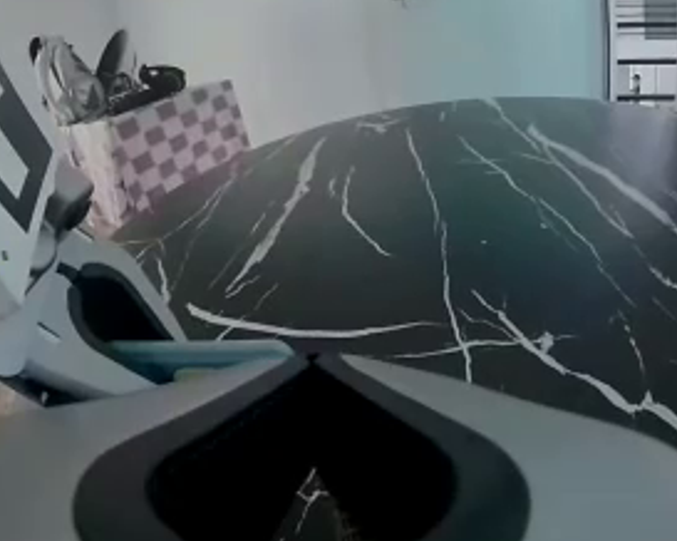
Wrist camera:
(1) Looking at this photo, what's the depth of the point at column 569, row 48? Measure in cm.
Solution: Approx. 126.7 cm.
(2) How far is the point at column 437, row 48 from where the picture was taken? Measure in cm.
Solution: Approx. 147.6 cm.
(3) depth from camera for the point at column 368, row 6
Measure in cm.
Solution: Approx. 147.5 cm.
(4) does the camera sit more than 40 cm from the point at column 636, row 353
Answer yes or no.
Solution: No.
